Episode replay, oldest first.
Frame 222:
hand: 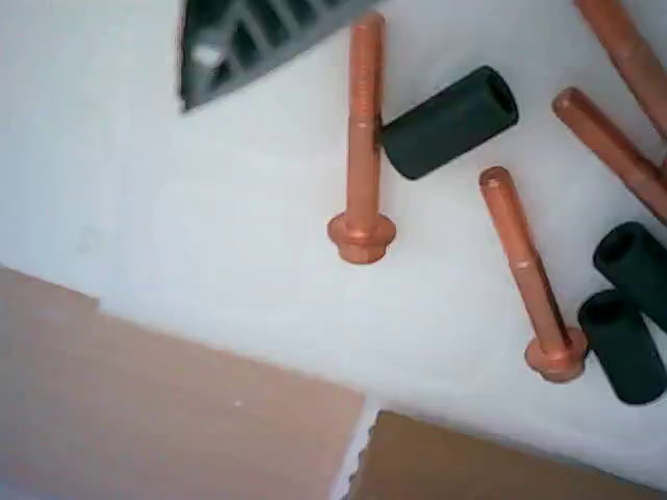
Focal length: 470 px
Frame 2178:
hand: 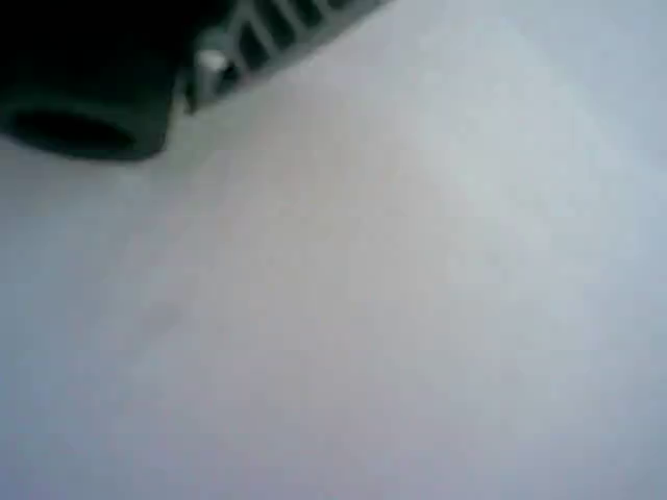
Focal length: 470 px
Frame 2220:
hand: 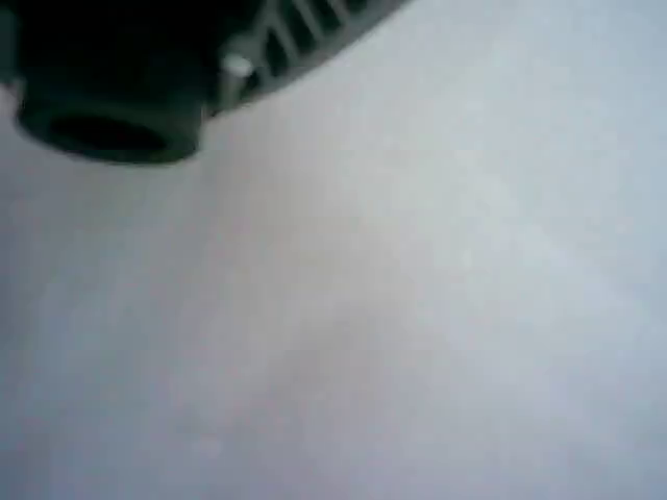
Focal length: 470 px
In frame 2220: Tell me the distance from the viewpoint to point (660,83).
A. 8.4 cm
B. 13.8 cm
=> B.
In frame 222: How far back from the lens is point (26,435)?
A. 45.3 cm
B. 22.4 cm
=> B.
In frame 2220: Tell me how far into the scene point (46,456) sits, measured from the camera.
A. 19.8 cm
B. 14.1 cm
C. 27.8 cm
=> A.
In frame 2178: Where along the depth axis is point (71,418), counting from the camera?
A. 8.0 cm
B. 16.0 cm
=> B.
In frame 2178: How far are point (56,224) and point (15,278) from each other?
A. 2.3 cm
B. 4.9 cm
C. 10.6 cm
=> A.
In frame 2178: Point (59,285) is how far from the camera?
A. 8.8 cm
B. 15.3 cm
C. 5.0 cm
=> B.
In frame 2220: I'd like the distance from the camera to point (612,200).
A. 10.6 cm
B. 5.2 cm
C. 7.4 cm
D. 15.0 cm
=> D.
